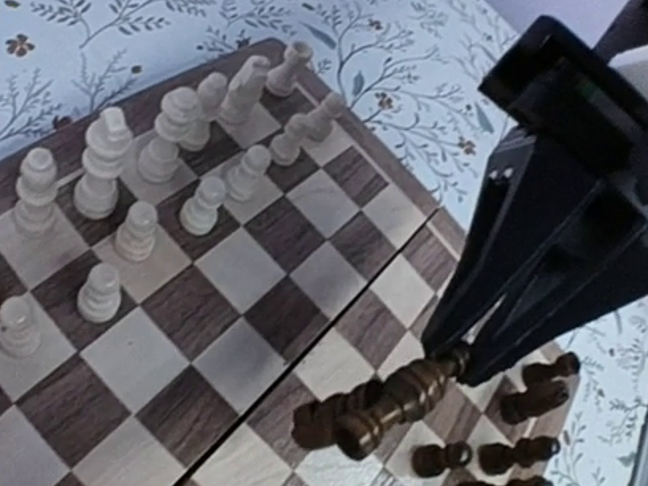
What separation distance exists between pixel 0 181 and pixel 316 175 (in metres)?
0.15

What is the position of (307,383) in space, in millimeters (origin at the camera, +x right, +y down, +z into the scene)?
(-7, 58, 218)

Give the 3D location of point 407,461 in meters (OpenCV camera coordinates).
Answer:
(0.037, 0.096, 0.223)

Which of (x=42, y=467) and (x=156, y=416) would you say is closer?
(x=42, y=467)

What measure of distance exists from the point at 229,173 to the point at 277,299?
0.06 meters

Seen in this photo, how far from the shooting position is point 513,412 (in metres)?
0.26

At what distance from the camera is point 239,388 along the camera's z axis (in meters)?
0.20

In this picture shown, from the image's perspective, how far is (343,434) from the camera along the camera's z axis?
0.14m

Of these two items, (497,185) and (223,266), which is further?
(223,266)

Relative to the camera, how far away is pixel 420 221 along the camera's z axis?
0.29 metres

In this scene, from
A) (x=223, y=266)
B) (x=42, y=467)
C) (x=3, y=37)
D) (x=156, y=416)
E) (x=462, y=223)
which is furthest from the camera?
(x=462, y=223)

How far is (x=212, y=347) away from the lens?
0.20 m

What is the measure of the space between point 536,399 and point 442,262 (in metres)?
0.09

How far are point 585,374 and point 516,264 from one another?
0.26 meters

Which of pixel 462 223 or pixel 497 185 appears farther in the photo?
pixel 462 223

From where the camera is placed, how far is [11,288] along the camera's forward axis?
0.578 ft

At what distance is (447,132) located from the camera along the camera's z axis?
39.5 cm

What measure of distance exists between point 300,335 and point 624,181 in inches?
5.63

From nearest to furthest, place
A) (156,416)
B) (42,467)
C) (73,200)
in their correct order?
(42,467) → (156,416) → (73,200)

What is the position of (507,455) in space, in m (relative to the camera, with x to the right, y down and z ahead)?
(0.086, 0.099, 0.231)

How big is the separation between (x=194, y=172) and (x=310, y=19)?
0.654ft

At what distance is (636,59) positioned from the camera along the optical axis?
0.12 meters

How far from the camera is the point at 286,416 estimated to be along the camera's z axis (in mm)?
207
